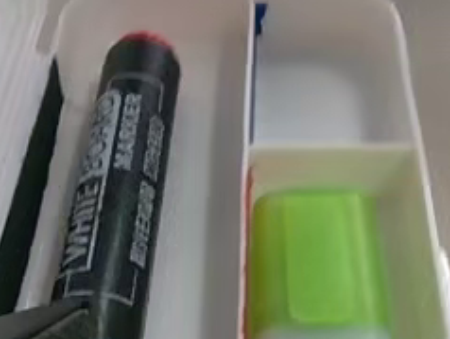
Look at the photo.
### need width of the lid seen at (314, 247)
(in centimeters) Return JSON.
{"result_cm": 2.7}

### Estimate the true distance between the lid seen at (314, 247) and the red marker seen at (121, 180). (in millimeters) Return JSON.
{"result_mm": 44}

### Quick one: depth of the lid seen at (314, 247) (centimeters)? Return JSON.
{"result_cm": 15.6}

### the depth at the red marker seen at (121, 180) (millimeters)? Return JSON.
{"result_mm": 161}

